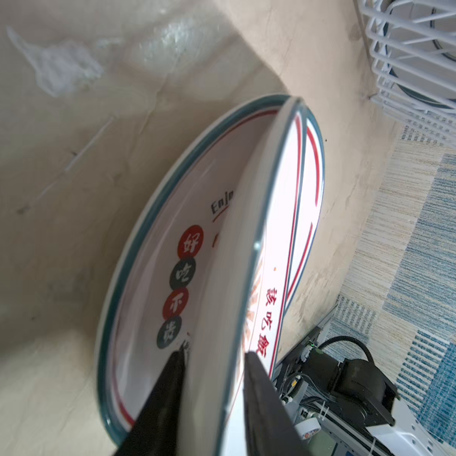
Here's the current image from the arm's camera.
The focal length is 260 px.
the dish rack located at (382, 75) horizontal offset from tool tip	16.6 cm to the right
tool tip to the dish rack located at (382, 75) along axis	22.9 cm
